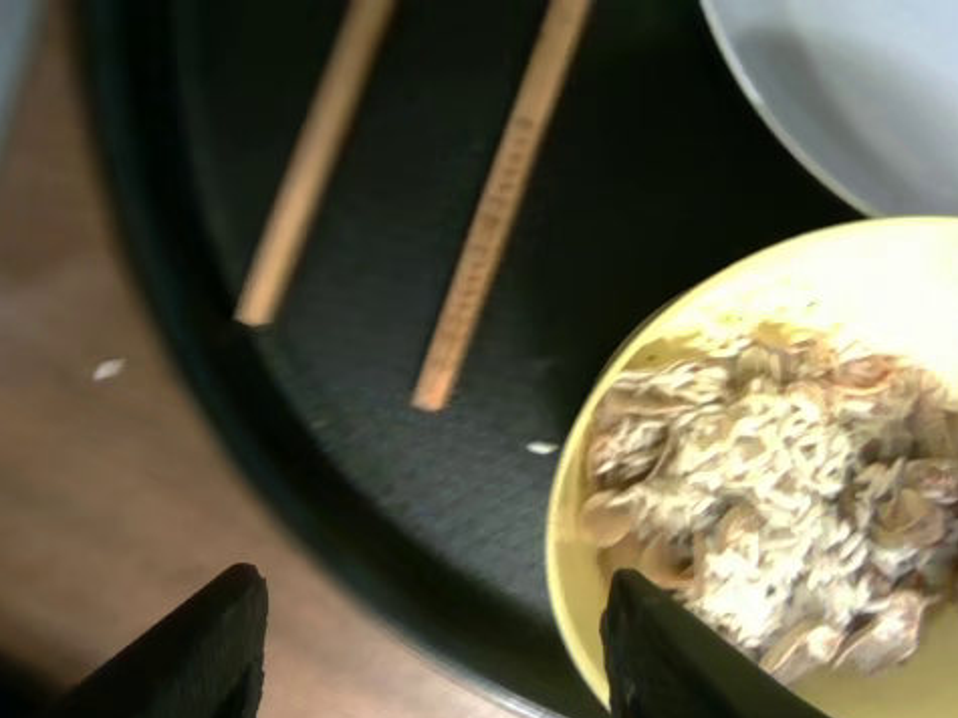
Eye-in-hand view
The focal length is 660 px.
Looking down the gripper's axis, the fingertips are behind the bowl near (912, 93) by 9 cm.
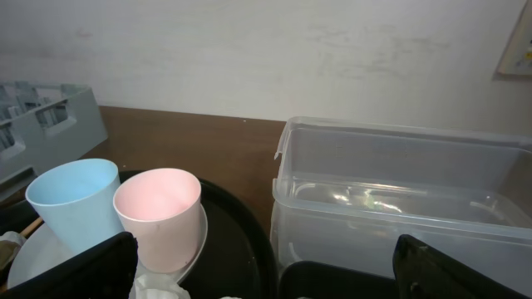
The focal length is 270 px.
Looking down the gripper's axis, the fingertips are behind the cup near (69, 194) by 16 cm.
